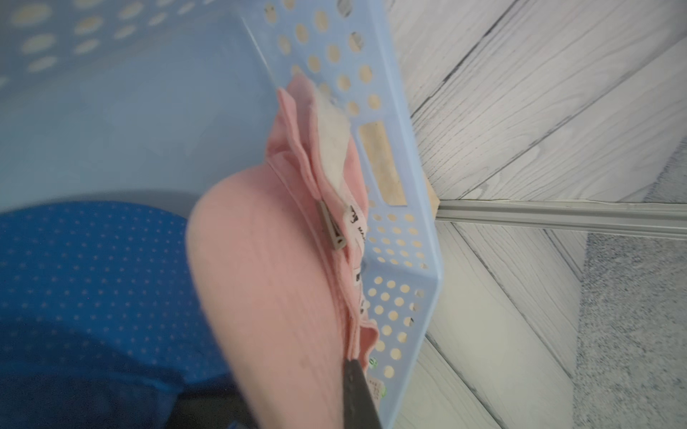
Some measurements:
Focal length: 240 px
the point at (454, 402) depth from viewpoint: 0.368 m
depth to the point at (592, 134): 0.223 m
the point at (134, 181) depth estimate: 0.109 m
3D dist the point at (134, 181) to the point at (488, 214): 0.419 m
estimated depth of the point at (471, 374): 0.371 m
depth order the point at (140, 41) vs the point at (488, 214) - farther: the point at (488, 214)
the point at (560, 363) observed depth: 0.327 m
